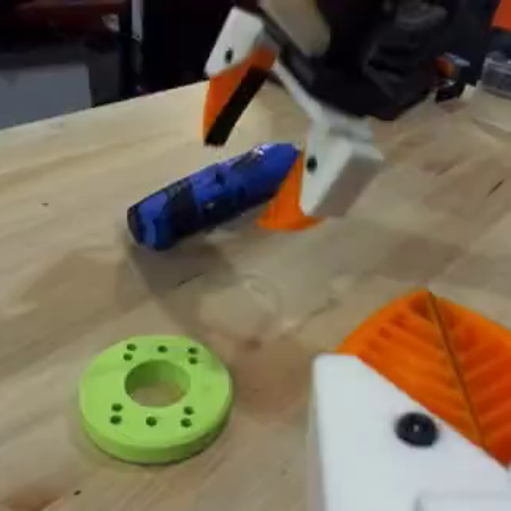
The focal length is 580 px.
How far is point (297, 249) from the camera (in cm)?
51.2
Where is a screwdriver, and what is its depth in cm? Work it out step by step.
Pixel: (213, 194)
Edge pixels: (204, 169), (228, 221)
Apparent span = √((228 − 204)² + (221 − 169)²) = 57 px
True span ≈ 5.0 cm
Distance from the camera = focal length × true span / apparent span = 580 × 5.0 / 57 = 50.9 cm
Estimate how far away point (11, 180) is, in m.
0.538
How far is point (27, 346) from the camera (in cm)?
37.7
